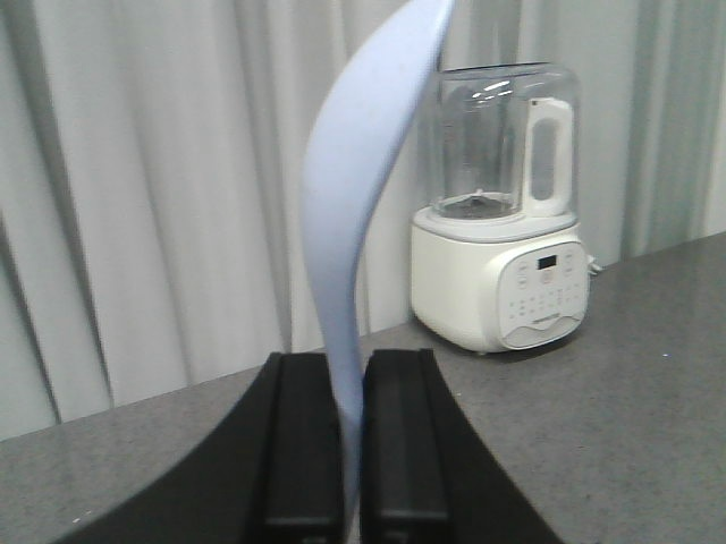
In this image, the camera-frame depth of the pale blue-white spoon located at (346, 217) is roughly 9 cm.
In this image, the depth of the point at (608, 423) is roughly 61 cm.
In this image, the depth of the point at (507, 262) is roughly 68 cm.
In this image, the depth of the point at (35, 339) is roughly 66 cm.
